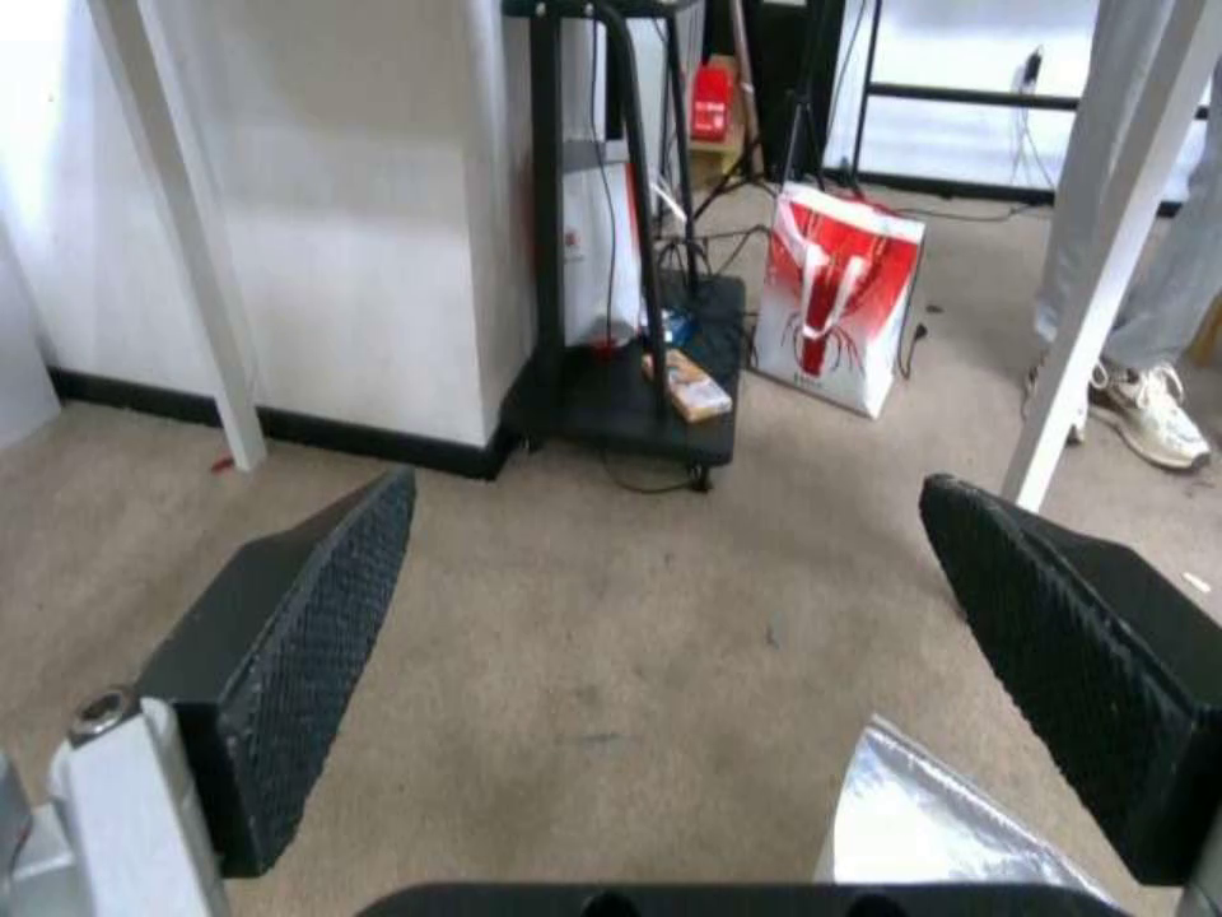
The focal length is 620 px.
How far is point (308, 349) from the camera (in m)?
1.07
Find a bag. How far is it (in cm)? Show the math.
Pixel: (842, 256)
Opposite edges: (765, 285), (904, 316)
Apparent span = sqrt((904 - 765)**2 + (316 - 285)**2) = 142 px
Real span ~ 27.9 cm
Depth = focal length * real span / apparent span = 620 * 27.9 / 142 = 121.8 cm
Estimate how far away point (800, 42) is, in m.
2.48
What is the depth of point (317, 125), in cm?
90.1
